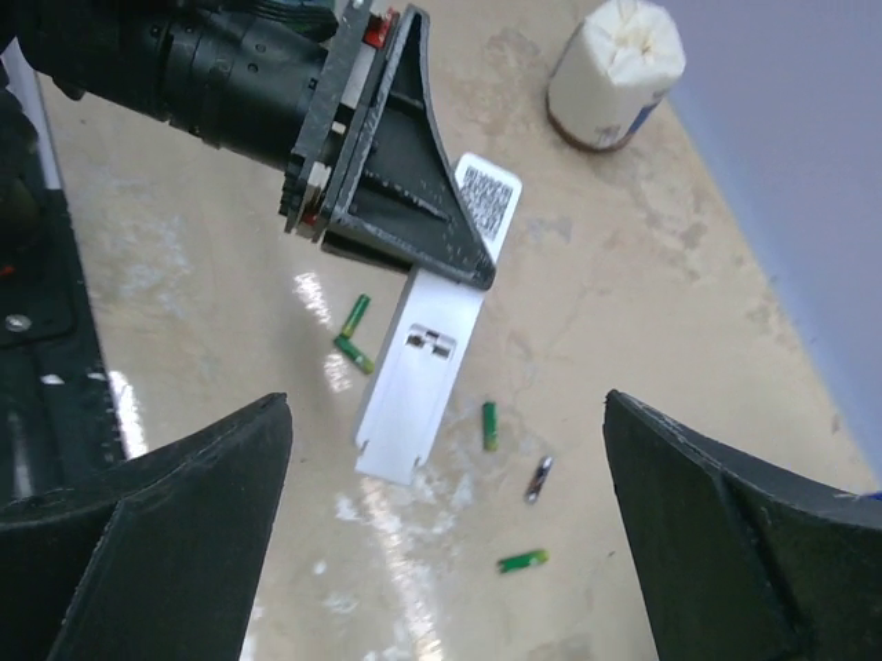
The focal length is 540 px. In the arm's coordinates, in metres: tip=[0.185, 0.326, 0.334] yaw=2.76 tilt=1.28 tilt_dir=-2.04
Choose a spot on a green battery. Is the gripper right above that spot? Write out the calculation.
Green battery: at (538, 557)
Spot straight below the gripper: (385, 463)
Error right in the image ~ 0.167 m
Error up in the image ~ -0.038 m
Image right, in the arm's axes = (cos(yaw), sin(yaw)) = (cos(2.76), sin(2.76)) = (-0.928, 0.372)
Image up, in the arm's axes = (-sin(yaw), cos(yaw)) = (-0.372, -0.928)
Move = error right * image right + error up * image up = 0.167 * (-0.928, 0.372) + (-0.038) * (-0.372, -0.928) = (-0.141, 0.097) m
Target = tip + move = (0.185, 0.326) + (-0.141, 0.097) = (0.044, 0.423) m
Length of the move = sqrt((-0.141)**2 + 0.097**2) = 0.171 m
Lined up (within 0.02 m)? 0.171 >= 0.02, so no
